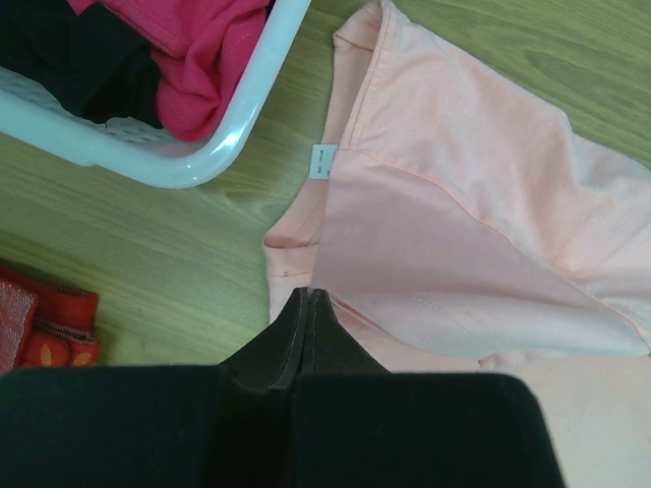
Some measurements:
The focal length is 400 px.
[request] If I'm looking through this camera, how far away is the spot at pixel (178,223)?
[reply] 0.292 m
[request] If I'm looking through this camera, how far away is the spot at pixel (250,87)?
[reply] 0.178 m
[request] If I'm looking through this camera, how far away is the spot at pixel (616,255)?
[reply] 0.287 m
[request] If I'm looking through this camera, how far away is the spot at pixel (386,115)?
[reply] 0.279 m
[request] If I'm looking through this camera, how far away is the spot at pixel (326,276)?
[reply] 0.291 m
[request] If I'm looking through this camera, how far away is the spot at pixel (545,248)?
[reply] 0.291 m
